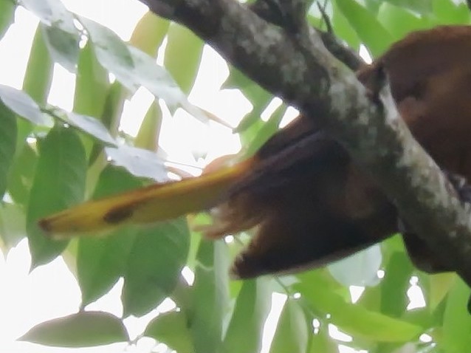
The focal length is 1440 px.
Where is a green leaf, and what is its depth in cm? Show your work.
Pixel: (54, 189)
Edges: (36, 266), (67, 128)
Apparent size = √((67 − 36)² + (266 − 128)²) = 141 px
True size ≈ 8.2 cm
Depth = focal length × true size ÷ apparent size = 1440 × 8.2 ÷ 141 = 83.7 cm
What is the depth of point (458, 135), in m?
0.952
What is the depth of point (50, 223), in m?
0.842
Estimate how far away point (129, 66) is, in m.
0.822
